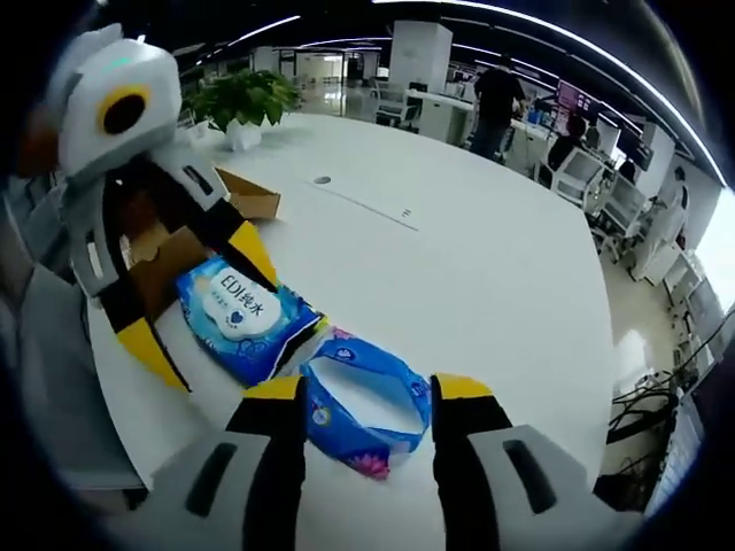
hey which is further back, the box at column 172, row 247 or point column 227, row 247 Probably the box at column 172, row 247.
hey which is further back, the blue pack at column 247, row 316 or point column 347, row 458 Probably the blue pack at column 247, row 316.
hey which is further back, point column 516, row 268 or point column 255, row 297 Probably point column 516, row 268.
hey which is further back, point column 265, row 147 or point column 536, row 279 Probably point column 265, row 147.
What's the distance from my viewpoint to point column 248, row 141? Measure in meters. No need to be exact. Roughly 0.68 metres.
Estimate the real-world distance between the box at column 172, row 247 and point column 536, row 279. Measure in meters. No need to be exact. 0.57 metres or so.
